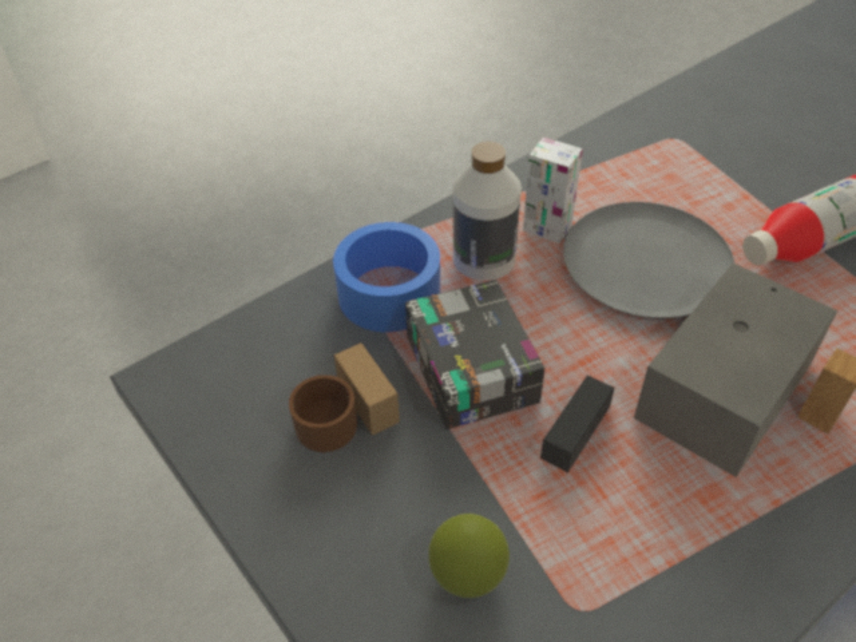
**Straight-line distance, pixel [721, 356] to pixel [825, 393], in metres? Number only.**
0.090

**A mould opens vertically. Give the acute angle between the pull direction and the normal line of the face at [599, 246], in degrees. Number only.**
0

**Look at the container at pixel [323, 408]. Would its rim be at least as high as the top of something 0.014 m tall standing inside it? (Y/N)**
Y

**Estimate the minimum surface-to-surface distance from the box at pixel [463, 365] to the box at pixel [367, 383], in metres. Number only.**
0.034

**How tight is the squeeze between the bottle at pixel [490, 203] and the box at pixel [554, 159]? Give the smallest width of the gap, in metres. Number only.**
0.025

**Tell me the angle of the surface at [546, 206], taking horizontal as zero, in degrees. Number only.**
90

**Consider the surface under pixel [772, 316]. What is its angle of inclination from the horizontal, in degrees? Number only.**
0

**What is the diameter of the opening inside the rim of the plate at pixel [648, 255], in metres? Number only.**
0.161

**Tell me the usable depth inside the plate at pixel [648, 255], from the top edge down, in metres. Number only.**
0.009

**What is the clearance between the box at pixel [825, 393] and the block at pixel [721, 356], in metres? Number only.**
0.014

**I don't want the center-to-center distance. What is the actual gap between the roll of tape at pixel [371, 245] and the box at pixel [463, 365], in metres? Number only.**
0.010

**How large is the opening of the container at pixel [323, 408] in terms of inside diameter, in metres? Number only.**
0.046

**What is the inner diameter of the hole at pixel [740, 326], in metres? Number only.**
0.012

